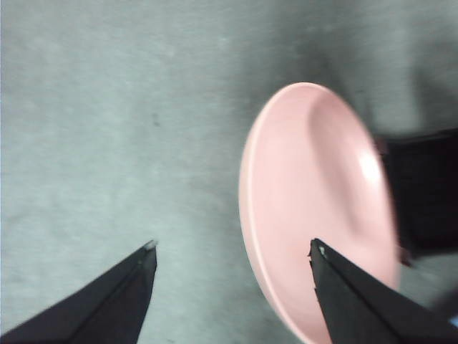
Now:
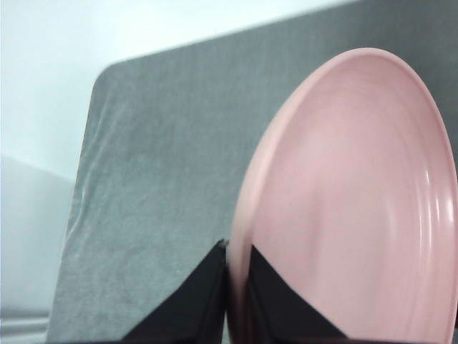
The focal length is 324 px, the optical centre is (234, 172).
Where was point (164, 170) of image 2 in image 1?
[39, 115]
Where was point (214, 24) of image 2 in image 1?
out of view
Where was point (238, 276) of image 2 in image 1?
moved
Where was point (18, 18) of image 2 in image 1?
out of view
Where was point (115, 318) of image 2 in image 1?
[3, 301]
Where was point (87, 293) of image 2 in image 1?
out of view
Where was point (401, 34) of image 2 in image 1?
out of view
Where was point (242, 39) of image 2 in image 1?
out of view
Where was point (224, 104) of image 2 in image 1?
[109, 23]
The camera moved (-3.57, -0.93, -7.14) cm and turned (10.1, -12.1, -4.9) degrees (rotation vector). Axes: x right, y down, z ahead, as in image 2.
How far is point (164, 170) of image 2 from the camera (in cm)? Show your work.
Same point in image 1: (39, 115)
Lens distortion: small
Without the rotation = (39, 115) rotated by (-10.1, 12.1, 4.9) degrees = (128, 164)
Parallax in x = 128 − 164 = -36 px
Pixels from centre = 128 − 234 = -106 px
Depth = (focal length × move right − pixels from centre × move ahead) / parallax = (324 × (-3.57) − (-106) × (-7.14)) / (-36) = (-1156.68 − 756.84) / (-36) = -1913.52 / (-36) = 53.2 cm
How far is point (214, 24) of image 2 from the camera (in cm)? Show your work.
Same point in image 1: out of view, so can't triangulate
Depth ≈ 56.8 cm
